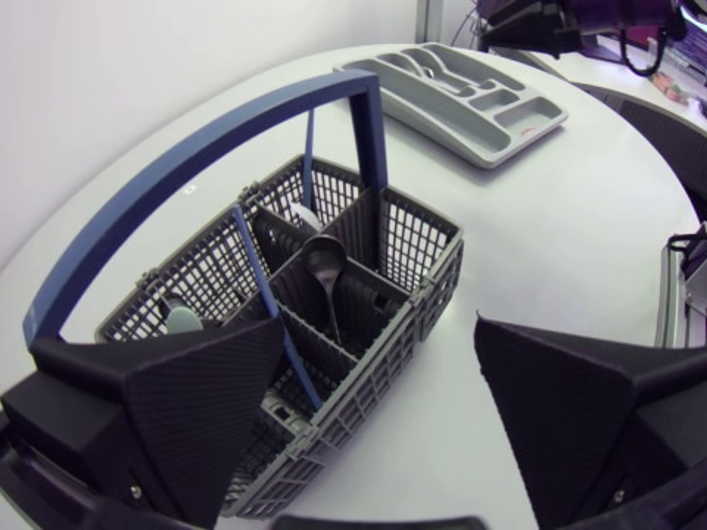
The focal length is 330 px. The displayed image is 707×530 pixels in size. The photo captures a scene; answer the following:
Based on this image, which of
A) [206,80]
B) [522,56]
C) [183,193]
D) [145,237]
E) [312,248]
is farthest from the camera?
[522,56]

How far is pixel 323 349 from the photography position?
19.4 centimetres

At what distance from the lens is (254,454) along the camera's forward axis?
0.232 meters

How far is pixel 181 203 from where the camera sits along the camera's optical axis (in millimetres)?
419

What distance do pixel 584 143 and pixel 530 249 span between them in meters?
0.315

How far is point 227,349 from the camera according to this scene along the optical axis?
0.243 ft

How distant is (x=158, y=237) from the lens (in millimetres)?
385

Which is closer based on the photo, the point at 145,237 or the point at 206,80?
the point at 145,237

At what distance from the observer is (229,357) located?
0.245ft

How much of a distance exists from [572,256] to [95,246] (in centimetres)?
41.4

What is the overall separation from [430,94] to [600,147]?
33.0 cm

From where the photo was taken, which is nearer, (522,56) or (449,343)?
(449,343)

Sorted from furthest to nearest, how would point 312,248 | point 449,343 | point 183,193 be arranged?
point 183,193
point 449,343
point 312,248

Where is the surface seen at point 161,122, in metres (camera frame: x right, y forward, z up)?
(-0.417, 0.580, 0.291)

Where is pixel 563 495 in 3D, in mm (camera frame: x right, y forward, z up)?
(45, 51, -54)

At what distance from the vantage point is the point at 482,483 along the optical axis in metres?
0.208

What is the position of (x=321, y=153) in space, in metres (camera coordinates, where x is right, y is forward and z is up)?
(-0.047, 0.460, 0.159)

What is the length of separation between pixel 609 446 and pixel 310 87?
15.9 centimetres

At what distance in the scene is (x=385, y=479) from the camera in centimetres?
22.0

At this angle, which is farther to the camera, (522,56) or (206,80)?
(522,56)

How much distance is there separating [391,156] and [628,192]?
0.387m

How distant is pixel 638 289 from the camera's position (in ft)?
0.951

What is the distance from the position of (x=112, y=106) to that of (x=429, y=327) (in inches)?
26.29
